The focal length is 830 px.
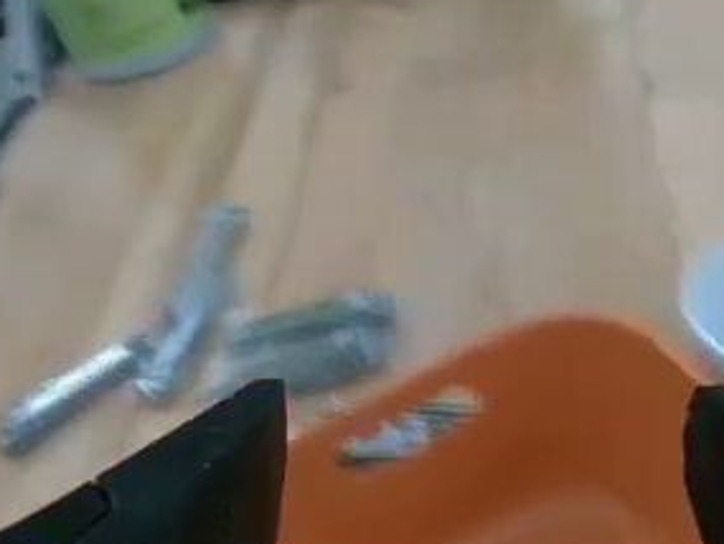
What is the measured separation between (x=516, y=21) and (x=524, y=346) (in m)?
0.33

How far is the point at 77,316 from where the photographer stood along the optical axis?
1.353 feet

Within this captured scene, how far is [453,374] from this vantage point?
0.24m

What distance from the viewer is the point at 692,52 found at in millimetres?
451

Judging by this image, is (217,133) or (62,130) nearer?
(217,133)

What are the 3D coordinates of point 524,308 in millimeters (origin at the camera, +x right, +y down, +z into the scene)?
(70, 16, 346)

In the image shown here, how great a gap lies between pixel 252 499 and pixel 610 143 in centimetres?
36.1

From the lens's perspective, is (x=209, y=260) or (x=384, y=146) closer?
(x=209, y=260)

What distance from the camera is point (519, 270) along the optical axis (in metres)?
0.36

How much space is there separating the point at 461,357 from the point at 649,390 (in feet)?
0.18

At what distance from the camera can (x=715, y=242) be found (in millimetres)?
347

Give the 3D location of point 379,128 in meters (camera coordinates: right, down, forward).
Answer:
(0.011, -0.083, 0.470)

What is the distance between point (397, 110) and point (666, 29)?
16.7 cm

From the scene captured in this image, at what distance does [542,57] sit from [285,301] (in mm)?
224

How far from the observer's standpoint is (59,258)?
17.76 inches

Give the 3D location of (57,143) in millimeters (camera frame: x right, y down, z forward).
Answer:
(-200, -84, 546)

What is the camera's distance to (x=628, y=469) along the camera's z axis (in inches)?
10.08

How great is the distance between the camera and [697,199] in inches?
14.47

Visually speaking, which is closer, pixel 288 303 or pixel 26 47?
pixel 288 303

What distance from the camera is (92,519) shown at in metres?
0.07

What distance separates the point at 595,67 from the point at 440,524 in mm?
300

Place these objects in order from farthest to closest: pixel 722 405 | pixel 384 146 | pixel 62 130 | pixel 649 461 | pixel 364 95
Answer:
pixel 62 130
pixel 364 95
pixel 384 146
pixel 649 461
pixel 722 405

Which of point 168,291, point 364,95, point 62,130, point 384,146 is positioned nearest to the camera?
point 168,291
